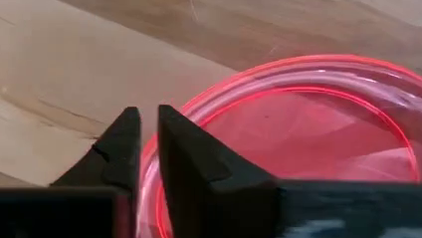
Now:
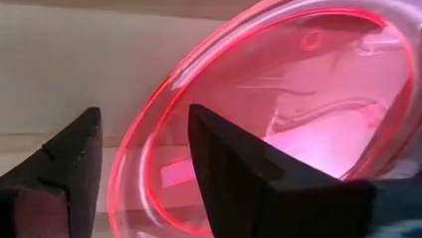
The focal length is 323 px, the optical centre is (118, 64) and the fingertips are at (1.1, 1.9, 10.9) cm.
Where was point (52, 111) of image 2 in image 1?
[104, 103]
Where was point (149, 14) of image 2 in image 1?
[194, 53]
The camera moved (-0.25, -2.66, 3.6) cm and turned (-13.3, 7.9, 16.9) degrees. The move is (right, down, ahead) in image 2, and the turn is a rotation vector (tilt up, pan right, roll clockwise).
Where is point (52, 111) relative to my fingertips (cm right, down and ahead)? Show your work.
Match in image 1: (104, 103)
Lens distortion: small
Without the rotation = (104, 103) rotated by (13.3, -7.9, -16.9) degrees = (60, 38)
Parallax in y = 38 - 111 = -73 px
Pixels from centre = 38 - 64 = -26 px
Depth = (focal length * move down - pixels from centre * move ahead) / parallax = (323 * (-2.66) - (-26) * 3.6) / (-73) = (-859.18 - (-93.6)) / (-73) = -765.58 / (-73) = 10.5 cm
Right of the camera = (x - centre x) * depth / focal length = (52 - 118) * 10.5 / 323 = -2.1 cm
Down from the camera = (y - centre y) * depth / focal length = (111 - 64) * 10.5 / 323 = 1.5 cm
Offset = (right, down, depth) - fingertips = (-2.1, 1.5, 10.5) - (1.1, 1.9, 10.9) = (-3.2, -0.4, -0.4) cm
If I closed now, would that point be between the fingertips? maybe
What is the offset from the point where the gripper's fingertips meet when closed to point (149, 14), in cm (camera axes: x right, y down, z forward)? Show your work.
Match in image 1: (194, 53)
Lens distortion: small
Without the rotation = (194, 53) rotated by (13.3, -7.9, -16.9) degrees = (133, -38)
Parallax in y = -38 - 14 = -52 px
Pixels from centre = -38 - 64 = -102 px
Depth = (focal length * move down - pixels from centre * move ahead) / parallax = (323 * (-2.66) - (-102) * 3.6) / (-52) = (-859.18 - (-367.2)) / (-52) = -491.98 / (-52) = 9.5 cm
Right of the camera = (x - centre x) * depth / focal length = (149 - 118) * 9.5 / 323 = 0.9 cm
Down from the camera = (y - centre y) * depth / focal length = (14 - 64) * 9.5 / 323 = -1.5 cm
Offset = (right, down, depth) - fingertips = (0.9, -1.5, 9.5) - (1.1, 1.9, 10.9) = (-0.2, -3.4, -1.4) cm
If I closed now, would that point be between the fingertips? no
